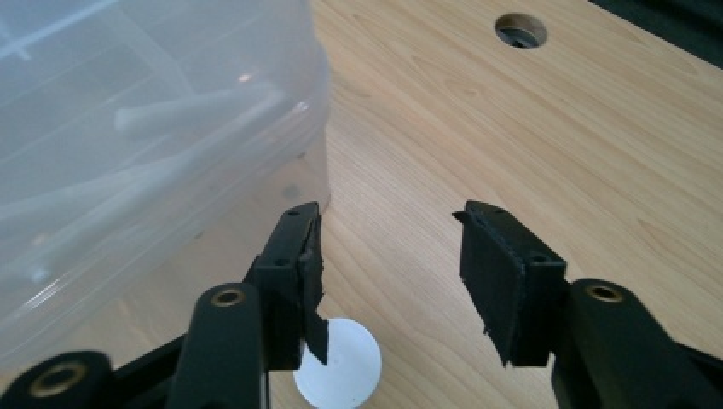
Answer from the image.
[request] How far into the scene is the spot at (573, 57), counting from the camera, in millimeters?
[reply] 331 millimeters.
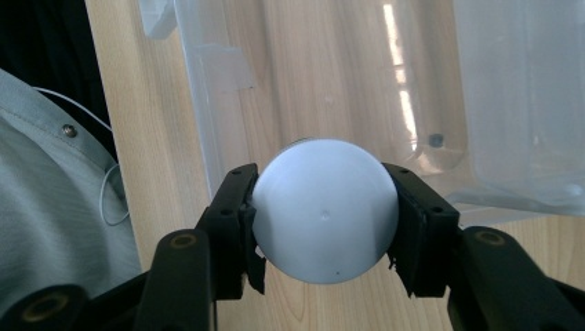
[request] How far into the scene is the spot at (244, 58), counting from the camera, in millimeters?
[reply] 229 millimeters.
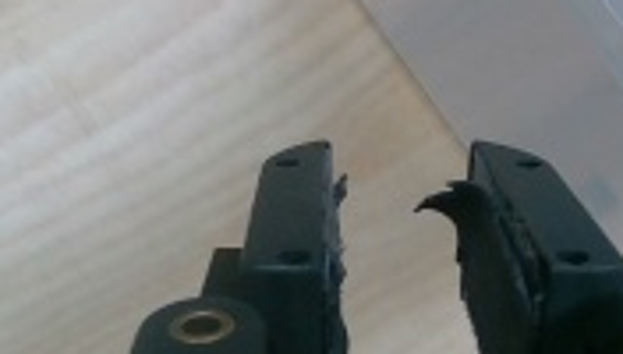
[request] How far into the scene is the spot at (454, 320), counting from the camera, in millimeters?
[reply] 226 millimeters.
